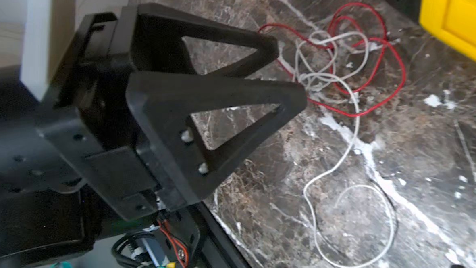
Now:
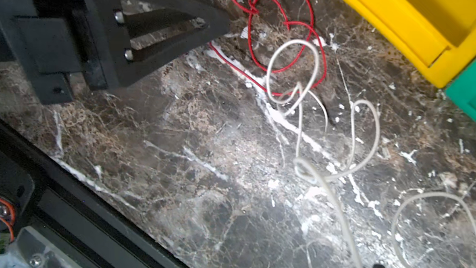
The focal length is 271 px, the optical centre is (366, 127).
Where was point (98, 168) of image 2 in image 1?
[238, 224]
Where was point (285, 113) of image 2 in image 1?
[395, 183]
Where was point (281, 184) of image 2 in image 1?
[391, 267]
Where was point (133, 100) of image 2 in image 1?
[263, 165]
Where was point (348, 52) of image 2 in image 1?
[469, 111]
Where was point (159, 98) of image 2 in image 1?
[282, 164]
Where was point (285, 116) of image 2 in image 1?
[395, 187]
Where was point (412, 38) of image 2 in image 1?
out of view
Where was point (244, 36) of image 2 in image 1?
[352, 101]
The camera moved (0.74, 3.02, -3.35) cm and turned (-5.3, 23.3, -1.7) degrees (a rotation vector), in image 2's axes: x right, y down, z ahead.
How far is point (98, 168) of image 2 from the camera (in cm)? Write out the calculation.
Match in image 1: (238, 224)
Lens distortion: small, but non-square pixels can throw off triangulation
Depth: about 24.5 cm
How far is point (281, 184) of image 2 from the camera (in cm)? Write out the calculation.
Match in image 1: (391, 267)
Lens distortion: small, but non-square pixels can throw off triangulation
Depth: about 22.8 cm
